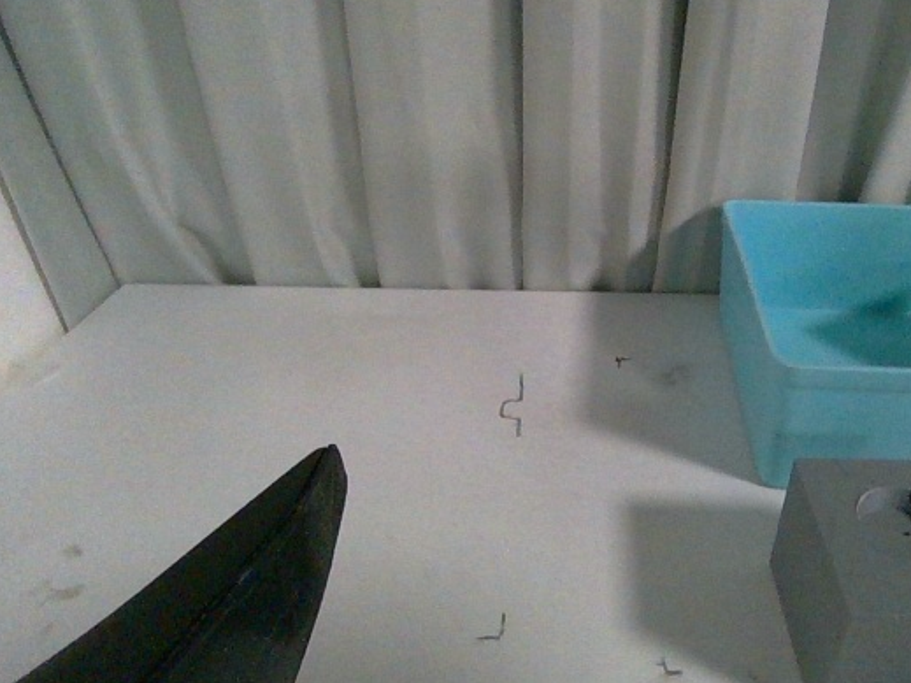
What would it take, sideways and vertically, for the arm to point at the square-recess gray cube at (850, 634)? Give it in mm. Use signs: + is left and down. (-115, +191)
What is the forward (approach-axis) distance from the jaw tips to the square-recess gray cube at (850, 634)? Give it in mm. 103
